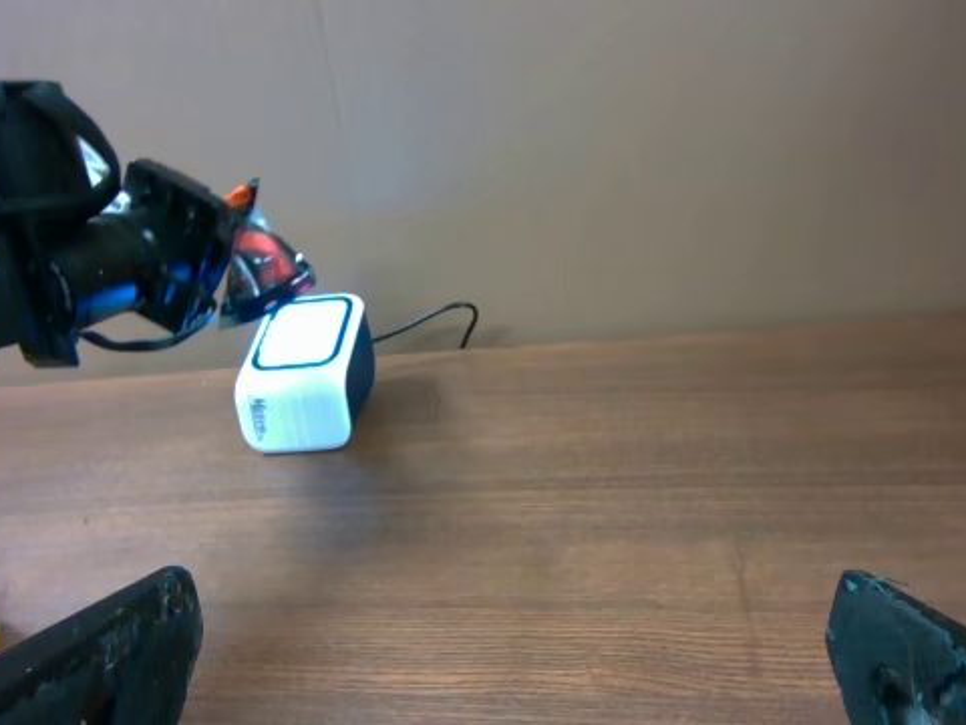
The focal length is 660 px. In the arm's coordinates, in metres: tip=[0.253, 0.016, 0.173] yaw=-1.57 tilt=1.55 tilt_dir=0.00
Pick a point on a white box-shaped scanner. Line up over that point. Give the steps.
White box-shaped scanner: at (304, 383)
Going straight down, the gripper lands: below the image
Gap right in the image ≈ -0.175 m
Gap up in the image ≈ 0.362 m
Image right, in the arm's axes = (cos(yaw), sin(yaw)) = (cos(-1.57), sin(-1.57)) = (0.001, -1.000)
Image up, in the arm's axes = (-sin(yaw), cos(yaw)) = (1.000, 0.001)
Move = gap right × image right + gap up × image up = -0.175 × (0.001, -1.000) + 0.362 × (1.000, 0.001) = (0.362, 0.175) m
Goal = tip + move = (0.253, 0.016) + (0.362, 0.175) = (0.615, 0.191) m
Distance to move = √(0.362² + 0.175²) = 0.402 m
Lined up already (within 0.02 m)? 0.402 ≥ 0.02, so no
